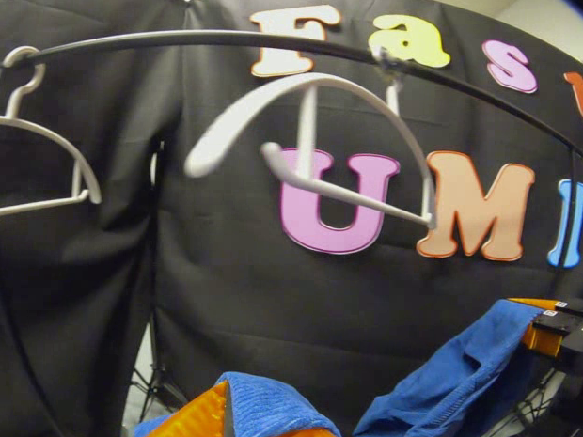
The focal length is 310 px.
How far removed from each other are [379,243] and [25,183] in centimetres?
79.9

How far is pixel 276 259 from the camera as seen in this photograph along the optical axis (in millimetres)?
800

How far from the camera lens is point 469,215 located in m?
0.646

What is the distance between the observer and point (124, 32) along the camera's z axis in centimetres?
60.1

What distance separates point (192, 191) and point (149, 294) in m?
0.394

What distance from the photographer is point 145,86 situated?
73.9 cm

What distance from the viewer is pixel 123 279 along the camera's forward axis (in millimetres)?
685

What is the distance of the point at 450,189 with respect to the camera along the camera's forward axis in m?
0.648

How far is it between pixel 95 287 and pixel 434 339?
2.964ft

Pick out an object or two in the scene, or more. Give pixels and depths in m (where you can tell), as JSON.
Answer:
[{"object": "black rail", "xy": [201, 39], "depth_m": 0.203}, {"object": "black booth wall", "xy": [60, 299], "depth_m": 0.485}, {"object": "blue cloth", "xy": [450, 393]}]

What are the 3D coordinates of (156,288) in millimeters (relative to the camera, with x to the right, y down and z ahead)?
(-439, 260, 888)

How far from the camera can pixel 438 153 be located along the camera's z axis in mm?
645

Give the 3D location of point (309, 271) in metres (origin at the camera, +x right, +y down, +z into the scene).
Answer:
(0.050, 0.156, 0.779)

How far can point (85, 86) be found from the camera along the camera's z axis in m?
0.517

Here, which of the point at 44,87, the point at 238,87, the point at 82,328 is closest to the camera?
the point at 44,87

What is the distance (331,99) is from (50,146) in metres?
0.670

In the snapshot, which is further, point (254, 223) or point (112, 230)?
point (254, 223)

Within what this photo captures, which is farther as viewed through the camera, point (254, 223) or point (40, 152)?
point (254, 223)
